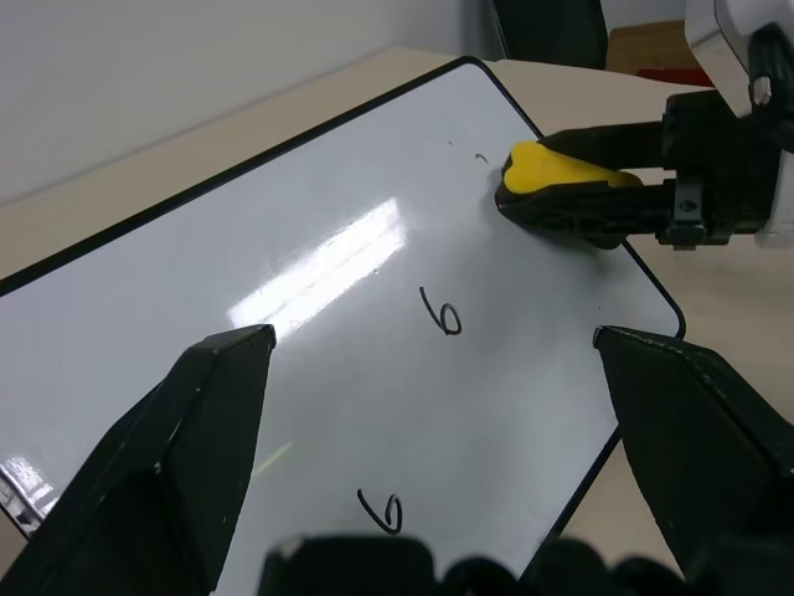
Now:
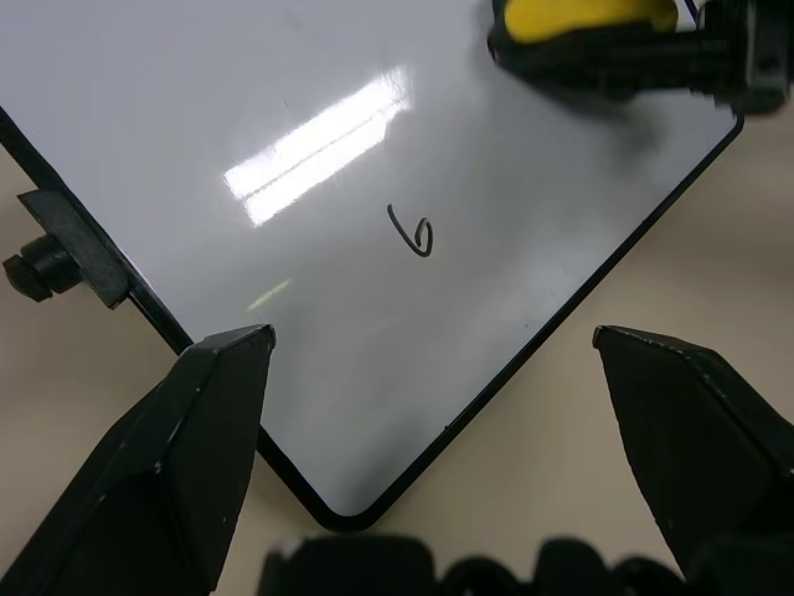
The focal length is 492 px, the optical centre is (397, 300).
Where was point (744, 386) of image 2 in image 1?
on the gripper
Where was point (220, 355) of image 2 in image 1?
on the gripper
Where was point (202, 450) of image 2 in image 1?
on the gripper
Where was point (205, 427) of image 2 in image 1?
on the gripper
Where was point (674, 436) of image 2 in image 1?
on the gripper
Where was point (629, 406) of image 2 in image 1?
on the gripper
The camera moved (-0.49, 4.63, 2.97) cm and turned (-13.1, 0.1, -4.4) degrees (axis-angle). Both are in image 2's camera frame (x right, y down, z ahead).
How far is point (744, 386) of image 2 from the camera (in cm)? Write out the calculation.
In image 1: it moves with the camera, so can't triangulate
Depth ≈ 7.0 cm
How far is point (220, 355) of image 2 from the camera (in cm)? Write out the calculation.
In image 1: it moves with the camera, so can't triangulate
Depth ≈ 7.7 cm
